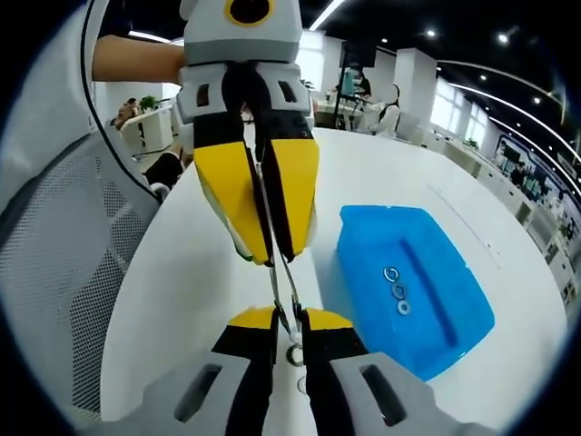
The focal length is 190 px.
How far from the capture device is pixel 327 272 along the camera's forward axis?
0.19m

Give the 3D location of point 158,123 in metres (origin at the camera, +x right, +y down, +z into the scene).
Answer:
(-2.189, -1.612, 2.274)

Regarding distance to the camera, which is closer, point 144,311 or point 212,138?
point 212,138

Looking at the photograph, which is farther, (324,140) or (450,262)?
(324,140)

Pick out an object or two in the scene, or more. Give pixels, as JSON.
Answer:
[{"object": "tweezers", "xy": [290, 280]}]

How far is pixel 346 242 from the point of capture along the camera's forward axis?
17.8 centimetres

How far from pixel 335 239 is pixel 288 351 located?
141 millimetres

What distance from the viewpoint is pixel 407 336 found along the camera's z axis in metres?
0.13

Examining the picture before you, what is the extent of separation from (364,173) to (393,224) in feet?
0.71

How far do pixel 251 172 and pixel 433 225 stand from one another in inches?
8.47

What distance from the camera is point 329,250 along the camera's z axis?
212mm

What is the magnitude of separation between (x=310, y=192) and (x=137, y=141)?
3911mm

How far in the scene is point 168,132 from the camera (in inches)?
102.30

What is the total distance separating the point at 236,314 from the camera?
144 mm

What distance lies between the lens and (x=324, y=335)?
75mm

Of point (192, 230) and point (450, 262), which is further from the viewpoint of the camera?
point (192, 230)

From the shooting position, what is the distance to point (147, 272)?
15.7 centimetres

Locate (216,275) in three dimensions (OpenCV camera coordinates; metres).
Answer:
(-0.073, 0.052, 0.172)
